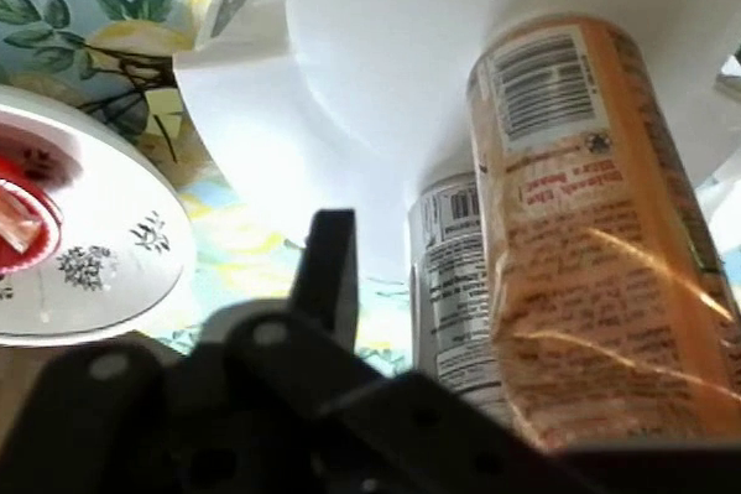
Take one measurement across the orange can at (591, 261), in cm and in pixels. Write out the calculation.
Physical span ≈ 5.8 cm
Endpoints: (490, 308), (699, 212)
Span in pixels = sqrt((699 - 490)^2 + (308 - 212)^2) = 230 px
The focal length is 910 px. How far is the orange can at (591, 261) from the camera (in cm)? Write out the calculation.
Distance = focal length * physical span / span in pixels = 910 * 5.8 / 230 = 22.9 cm
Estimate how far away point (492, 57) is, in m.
0.282
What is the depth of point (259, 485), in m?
0.115
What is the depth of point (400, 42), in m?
0.284
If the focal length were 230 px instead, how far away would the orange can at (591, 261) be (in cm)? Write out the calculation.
Distance = focal length * physical span / span in pixels = 230 * 5.8 / 230 = 5.8 cm
